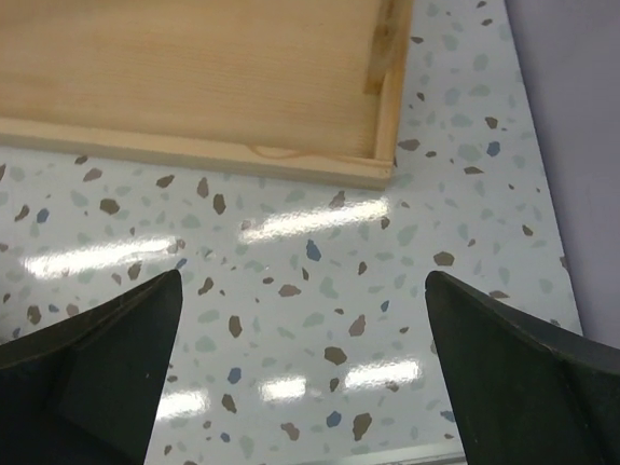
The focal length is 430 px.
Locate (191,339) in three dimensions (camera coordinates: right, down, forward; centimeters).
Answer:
(-11.4, 10.2, 40.5)

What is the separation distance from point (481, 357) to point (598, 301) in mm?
339

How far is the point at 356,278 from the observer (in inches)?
15.86

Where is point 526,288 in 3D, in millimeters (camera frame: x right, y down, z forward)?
(201, 52, 393)

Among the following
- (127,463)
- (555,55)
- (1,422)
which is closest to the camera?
(1,422)

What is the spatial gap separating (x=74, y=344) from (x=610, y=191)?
381 mm

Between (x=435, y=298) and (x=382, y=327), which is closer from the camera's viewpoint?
(x=435, y=298)

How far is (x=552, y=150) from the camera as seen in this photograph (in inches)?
15.74

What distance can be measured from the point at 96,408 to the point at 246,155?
29.6 cm

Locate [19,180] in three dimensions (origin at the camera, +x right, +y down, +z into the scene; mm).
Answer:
(-300, -54, 432)

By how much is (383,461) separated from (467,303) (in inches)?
13.09

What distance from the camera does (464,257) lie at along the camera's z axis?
400mm

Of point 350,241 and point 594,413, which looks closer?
point 594,413

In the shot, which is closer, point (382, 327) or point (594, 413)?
point (594, 413)

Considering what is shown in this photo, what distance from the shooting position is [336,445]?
38.7 centimetres

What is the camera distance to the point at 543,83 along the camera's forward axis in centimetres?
39.5

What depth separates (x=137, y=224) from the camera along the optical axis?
0.420 meters

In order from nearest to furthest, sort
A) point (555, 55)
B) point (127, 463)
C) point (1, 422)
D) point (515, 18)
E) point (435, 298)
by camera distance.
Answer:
point (1, 422) < point (127, 463) < point (435, 298) < point (555, 55) < point (515, 18)

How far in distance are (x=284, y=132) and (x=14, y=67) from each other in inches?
11.72

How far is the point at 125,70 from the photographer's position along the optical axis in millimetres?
433

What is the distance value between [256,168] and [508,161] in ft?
0.792

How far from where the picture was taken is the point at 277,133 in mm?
417

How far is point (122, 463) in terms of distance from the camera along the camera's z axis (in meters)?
0.102
